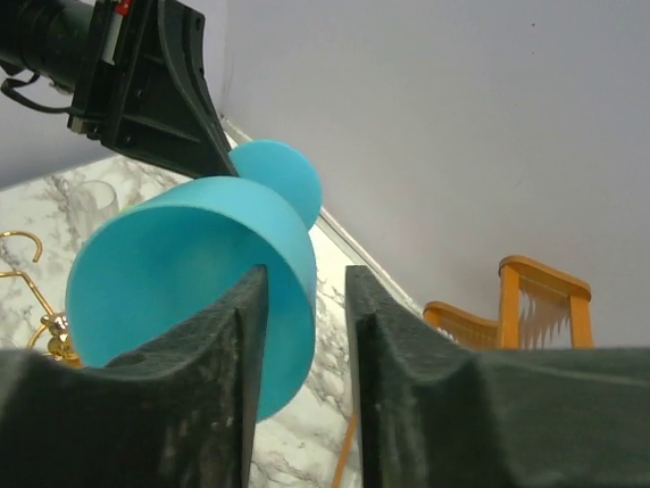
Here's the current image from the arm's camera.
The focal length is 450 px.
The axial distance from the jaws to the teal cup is 17 mm.
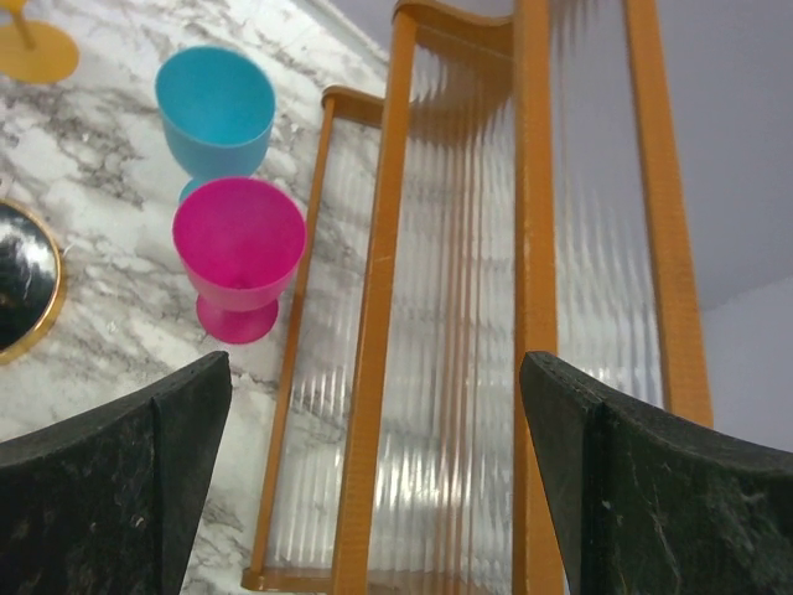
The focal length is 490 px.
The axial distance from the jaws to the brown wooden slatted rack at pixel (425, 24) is 392 mm.
